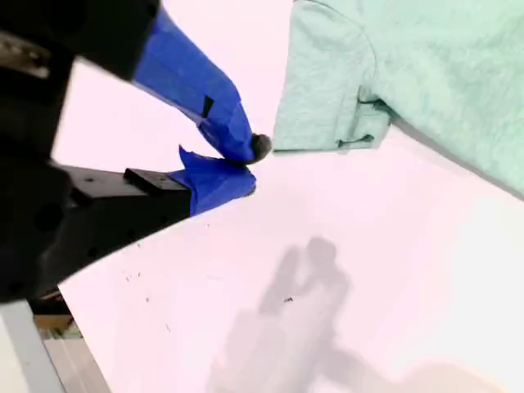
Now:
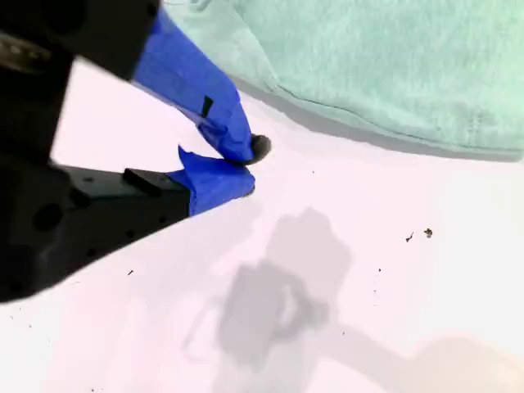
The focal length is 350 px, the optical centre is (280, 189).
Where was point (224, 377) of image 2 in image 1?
out of view
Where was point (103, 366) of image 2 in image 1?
out of view
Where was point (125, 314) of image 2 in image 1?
[333, 370]
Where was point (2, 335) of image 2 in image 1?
[170, 315]
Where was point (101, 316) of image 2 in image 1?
[298, 355]
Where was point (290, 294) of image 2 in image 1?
out of view
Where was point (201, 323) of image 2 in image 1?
out of view
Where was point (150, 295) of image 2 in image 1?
[375, 363]
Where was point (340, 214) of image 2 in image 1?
out of view
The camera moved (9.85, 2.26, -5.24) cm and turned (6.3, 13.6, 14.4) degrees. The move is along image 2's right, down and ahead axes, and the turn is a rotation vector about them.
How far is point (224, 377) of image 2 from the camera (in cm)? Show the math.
In image 1: out of view, so can't triangulate
Estimated depth ≈ 16.7 cm
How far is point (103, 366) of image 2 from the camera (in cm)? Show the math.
In image 1: out of view, so can't triangulate
Estimated depth ≈ 20.2 cm
